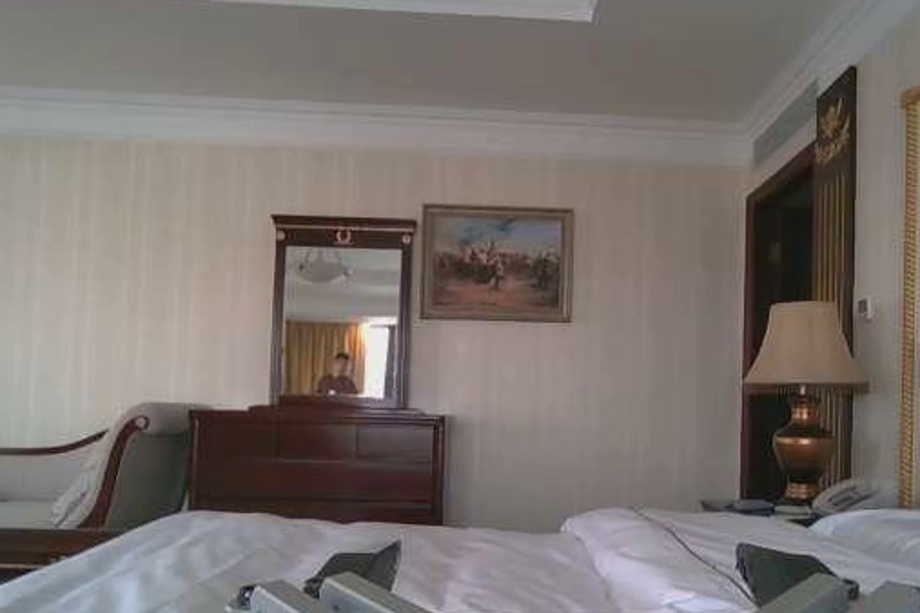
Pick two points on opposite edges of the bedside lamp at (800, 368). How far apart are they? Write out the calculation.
Physical size ≈ 56.3 cm
Edge pixels: (779, 303), (829, 455)
Size in pixels = sqrt((829 - 779)^2 + (455 - 303)^2) = 160 px
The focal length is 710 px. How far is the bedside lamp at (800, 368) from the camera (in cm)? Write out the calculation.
Depth = focal length * physical size / size in pixels = 710 * 56.3 / 160 = 249.8 cm
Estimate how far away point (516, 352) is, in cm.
375.4
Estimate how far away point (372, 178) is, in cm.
373.4
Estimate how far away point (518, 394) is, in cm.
374.6
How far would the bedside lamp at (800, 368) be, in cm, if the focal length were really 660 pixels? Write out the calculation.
Depth = focal length * physical size / size in pixels = 660 * 56.3 / 160 = 232.2 cm
